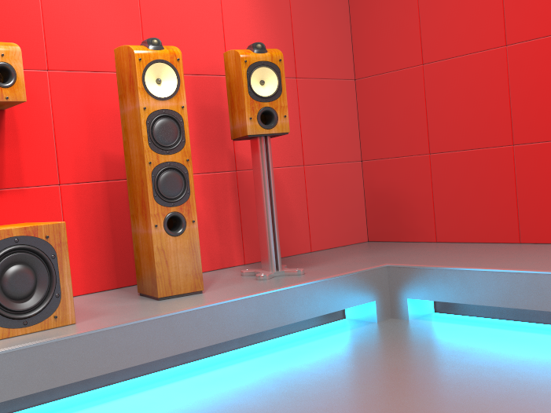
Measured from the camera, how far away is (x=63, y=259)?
2.36 metres

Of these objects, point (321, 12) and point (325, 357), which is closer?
point (325, 357)

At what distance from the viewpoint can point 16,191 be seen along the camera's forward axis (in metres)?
2.88

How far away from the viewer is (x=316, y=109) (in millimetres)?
4091

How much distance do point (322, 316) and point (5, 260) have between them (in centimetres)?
153

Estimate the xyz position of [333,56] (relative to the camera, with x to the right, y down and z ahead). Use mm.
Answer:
(345, -893, 4201)

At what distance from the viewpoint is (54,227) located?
2347 millimetres

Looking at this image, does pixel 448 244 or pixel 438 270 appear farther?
pixel 448 244

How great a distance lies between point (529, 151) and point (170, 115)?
72.8 inches

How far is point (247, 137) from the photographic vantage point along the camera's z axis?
313cm

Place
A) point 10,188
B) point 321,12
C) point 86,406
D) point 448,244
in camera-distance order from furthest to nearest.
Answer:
1. point 321,12
2. point 448,244
3. point 10,188
4. point 86,406

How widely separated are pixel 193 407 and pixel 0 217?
4.11 ft

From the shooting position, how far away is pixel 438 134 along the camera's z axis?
3917 mm

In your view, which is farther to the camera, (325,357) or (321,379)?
(325,357)

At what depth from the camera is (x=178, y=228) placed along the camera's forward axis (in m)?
2.81

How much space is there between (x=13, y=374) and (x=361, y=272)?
159 cm

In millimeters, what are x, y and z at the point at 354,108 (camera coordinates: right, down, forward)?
(478, -598, 4311)

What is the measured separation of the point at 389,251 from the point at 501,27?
1.27 meters

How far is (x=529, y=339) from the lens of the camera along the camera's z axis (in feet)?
8.81

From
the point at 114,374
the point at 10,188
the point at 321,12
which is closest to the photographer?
the point at 114,374

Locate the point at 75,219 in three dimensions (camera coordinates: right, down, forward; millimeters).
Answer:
(-888, 57, 3055)

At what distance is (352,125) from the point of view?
4298mm

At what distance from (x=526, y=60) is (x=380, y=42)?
0.92m
